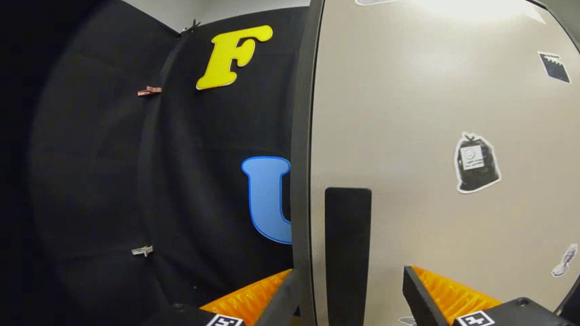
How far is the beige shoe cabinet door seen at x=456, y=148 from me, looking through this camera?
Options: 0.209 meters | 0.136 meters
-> 0.136 meters
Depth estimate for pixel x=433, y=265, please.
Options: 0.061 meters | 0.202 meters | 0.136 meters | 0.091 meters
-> 0.136 meters
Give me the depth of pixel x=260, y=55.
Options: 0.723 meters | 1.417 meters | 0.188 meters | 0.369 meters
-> 0.723 meters
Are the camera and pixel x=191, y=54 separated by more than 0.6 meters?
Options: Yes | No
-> Yes
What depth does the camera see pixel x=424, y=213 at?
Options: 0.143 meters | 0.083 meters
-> 0.143 meters
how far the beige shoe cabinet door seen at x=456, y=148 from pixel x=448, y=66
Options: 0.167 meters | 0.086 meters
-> 0.086 meters
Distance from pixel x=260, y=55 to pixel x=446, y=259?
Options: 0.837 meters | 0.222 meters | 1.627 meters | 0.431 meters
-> 0.837 meters
